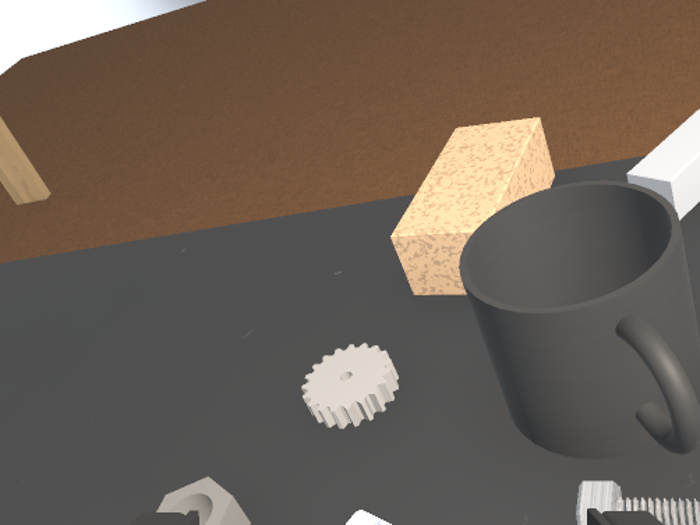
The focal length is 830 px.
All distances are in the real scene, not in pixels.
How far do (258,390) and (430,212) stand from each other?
0.139 m

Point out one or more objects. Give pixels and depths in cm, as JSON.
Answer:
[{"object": "gear", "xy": [350, 386], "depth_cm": 41.8}, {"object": "mug", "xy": [586, 347], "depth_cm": 30.9}, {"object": "bolt", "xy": [681, 514], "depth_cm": 28.9}, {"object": "box", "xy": [467, 198], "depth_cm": 46.3}, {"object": "block", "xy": [693, 158], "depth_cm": 44.6}]

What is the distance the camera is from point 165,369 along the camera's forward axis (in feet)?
1.691

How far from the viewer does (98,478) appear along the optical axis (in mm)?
452

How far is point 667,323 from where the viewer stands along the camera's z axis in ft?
1.030

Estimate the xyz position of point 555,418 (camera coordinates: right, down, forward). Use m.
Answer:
(0.084, 0.064, 0.338)

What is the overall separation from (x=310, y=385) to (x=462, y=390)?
0.080 m

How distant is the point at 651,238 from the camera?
35.5cm

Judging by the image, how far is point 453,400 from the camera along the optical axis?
0.403 metres

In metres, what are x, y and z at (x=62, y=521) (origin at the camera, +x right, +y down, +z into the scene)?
(-0.153, 0.138, 0.434)

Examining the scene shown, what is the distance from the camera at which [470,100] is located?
2.716m

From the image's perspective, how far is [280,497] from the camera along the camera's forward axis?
0.391 m

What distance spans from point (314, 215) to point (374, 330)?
6.39 inches

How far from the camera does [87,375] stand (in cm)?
54.4
